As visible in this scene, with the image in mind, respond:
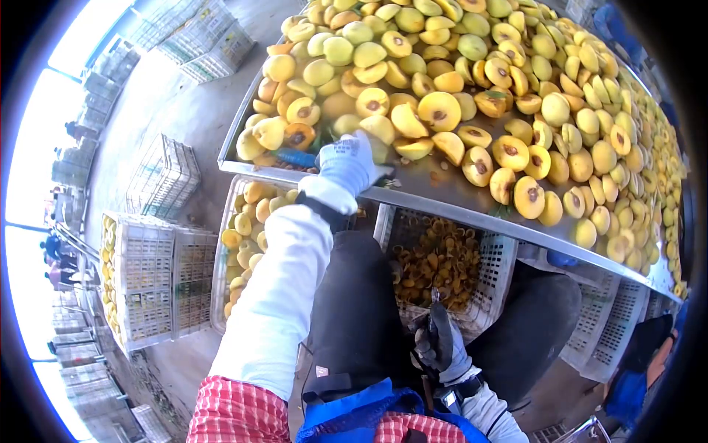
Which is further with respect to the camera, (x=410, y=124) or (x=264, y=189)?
(x=264, y=189)

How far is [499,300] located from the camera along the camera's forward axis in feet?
1.444

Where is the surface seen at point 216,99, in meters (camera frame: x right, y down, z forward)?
(-0.900, -0.858, 1.118)

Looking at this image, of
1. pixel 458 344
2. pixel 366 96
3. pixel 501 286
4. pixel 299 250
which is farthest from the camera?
pixel 501 286

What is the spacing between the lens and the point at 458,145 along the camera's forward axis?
326mm

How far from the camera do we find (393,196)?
0.338 metres

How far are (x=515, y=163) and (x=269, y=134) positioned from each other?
443mm

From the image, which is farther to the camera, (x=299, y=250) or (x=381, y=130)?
(x=381, y=130)

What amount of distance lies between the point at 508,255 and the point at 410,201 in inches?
12.95

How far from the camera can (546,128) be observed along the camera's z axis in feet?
0.926

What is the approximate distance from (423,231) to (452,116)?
46.3 cm

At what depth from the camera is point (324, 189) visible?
278 millimetres

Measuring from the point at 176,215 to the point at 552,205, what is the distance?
1.563 meters

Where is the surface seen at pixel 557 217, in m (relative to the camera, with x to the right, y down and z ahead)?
(0.394, -0.023, 0.299)

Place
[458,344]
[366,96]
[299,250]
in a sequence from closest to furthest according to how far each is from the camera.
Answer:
1. [299,250]
2. [458,344]
3. [366,96]

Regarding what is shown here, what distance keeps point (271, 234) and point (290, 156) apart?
7.15 inches

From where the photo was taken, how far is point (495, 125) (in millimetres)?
364

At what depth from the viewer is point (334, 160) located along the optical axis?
30.9 cm

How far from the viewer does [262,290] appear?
24.9cm

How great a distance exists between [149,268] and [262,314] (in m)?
0.726

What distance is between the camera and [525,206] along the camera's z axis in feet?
0.992

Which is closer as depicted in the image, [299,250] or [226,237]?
[299,250]

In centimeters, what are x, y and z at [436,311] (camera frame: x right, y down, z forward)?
(13.9, 13.4, 33.6)
